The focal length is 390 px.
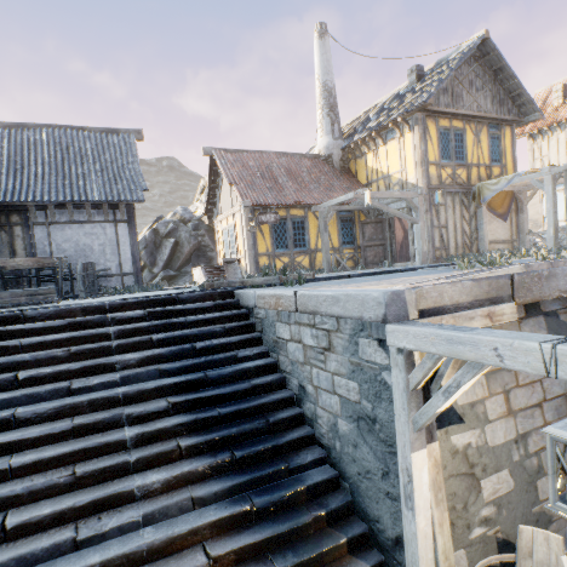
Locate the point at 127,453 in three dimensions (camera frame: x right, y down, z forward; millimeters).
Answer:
(-1776, 1941, 4330)

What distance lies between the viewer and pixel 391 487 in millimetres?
3676

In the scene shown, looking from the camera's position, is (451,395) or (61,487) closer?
(451,395)

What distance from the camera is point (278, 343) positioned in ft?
18.8

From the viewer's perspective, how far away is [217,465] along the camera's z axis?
4397mm

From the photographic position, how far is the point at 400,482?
3.52 m

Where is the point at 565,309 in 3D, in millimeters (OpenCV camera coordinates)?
(3612, 340, 5005)

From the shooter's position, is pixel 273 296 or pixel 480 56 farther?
pixel 480 56

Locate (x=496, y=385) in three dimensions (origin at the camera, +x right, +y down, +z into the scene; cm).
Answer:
(233, 113, 424)

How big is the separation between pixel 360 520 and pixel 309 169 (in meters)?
16.3

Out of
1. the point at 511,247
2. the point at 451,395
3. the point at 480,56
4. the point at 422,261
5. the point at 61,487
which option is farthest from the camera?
the point at 511,247

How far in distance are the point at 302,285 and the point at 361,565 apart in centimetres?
436

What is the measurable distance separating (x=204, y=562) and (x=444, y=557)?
2.22 m

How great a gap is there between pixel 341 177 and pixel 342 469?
16098 millimetres

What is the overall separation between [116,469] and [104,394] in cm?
102

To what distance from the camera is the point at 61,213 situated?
12389 mm

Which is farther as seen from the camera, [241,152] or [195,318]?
[241,152]

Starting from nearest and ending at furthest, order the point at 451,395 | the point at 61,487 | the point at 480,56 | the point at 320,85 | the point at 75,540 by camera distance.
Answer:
the point at 451,395
the point at 75,540
the point at 61,487
the point at 480,56
the point at 320,85

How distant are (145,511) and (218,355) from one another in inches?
93.0

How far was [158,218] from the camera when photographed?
24690 mm

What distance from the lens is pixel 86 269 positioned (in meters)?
12.3

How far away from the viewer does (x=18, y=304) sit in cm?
920

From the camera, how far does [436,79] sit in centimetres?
1559
